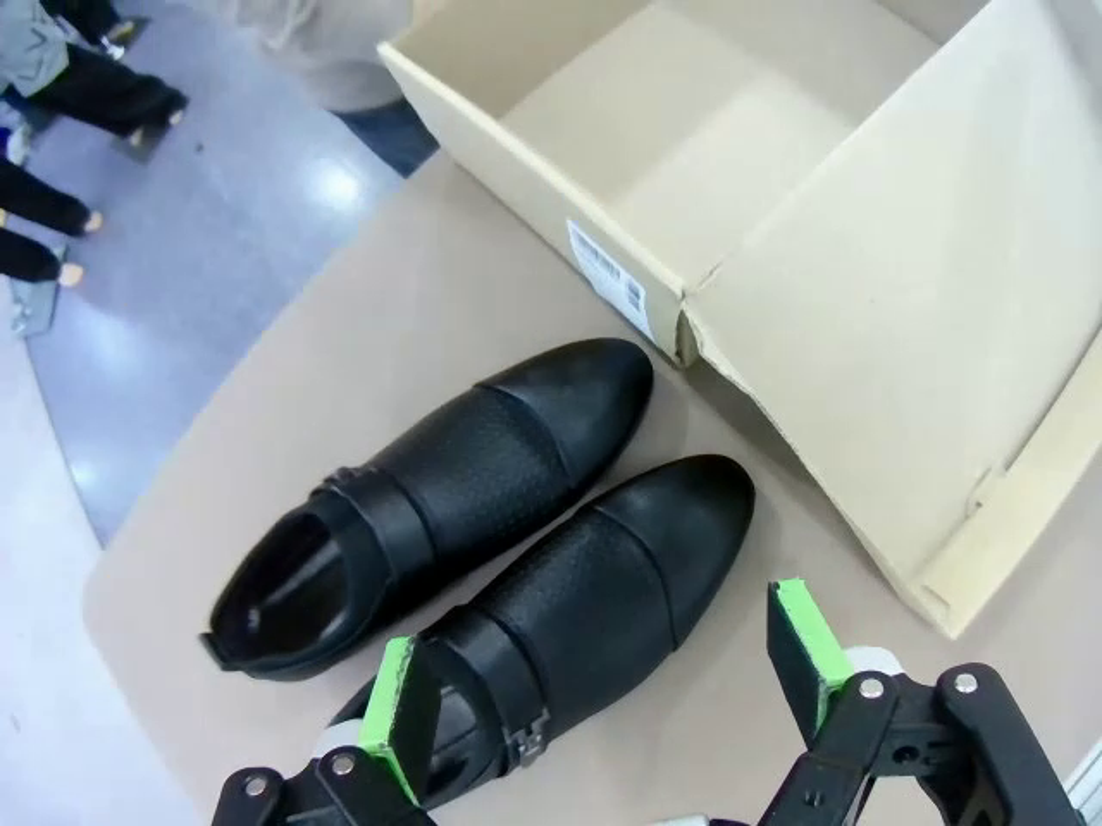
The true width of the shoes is 2.9 inches.
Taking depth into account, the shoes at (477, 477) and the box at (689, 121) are 10.1 inches apart.
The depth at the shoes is 11.6 inches.
